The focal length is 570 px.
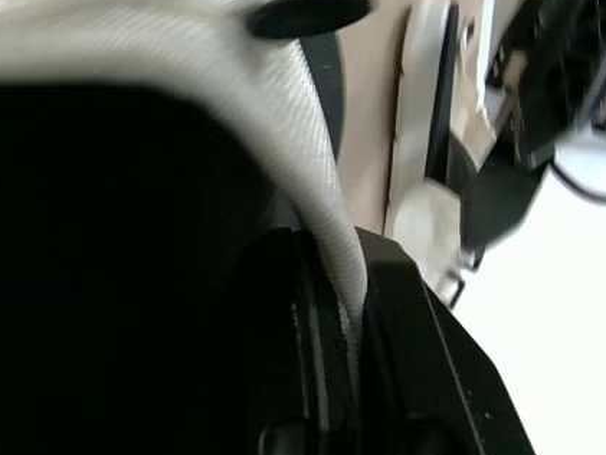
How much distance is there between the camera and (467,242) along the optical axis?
23.8cm

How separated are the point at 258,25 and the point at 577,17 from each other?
0.604ft

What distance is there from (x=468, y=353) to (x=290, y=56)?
1.59 inches

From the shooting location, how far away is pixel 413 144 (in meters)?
0.358

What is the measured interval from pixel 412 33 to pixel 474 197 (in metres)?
0.149

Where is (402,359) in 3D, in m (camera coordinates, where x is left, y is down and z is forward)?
(-0.011, 0.014, 0.062)

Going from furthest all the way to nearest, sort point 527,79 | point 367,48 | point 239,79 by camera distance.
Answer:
1. point 367,48
2. point 527,79
3. point 239,79

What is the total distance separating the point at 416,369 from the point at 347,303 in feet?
0.037

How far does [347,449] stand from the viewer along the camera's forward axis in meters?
0.060

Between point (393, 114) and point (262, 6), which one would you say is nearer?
point (262, 6)

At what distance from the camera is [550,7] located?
213 millimetres

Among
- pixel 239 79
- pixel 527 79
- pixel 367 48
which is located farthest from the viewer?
pixel 367 48

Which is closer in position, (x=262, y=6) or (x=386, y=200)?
(x=262, y=6)

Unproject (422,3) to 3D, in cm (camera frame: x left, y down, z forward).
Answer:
(-7.1, -13.4, 33.3)

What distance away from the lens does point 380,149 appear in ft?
1.184

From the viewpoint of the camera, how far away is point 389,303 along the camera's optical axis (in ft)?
0.223

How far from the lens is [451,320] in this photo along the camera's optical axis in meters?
0.069

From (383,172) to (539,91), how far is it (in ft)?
0.592

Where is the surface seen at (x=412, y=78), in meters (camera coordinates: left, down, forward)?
(-0.066, -0.090, 0.341)

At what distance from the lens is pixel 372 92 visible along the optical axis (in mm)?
319

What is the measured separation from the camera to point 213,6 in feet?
0.210

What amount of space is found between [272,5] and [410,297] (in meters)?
0.038

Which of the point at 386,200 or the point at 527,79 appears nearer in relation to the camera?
the point at 527,79
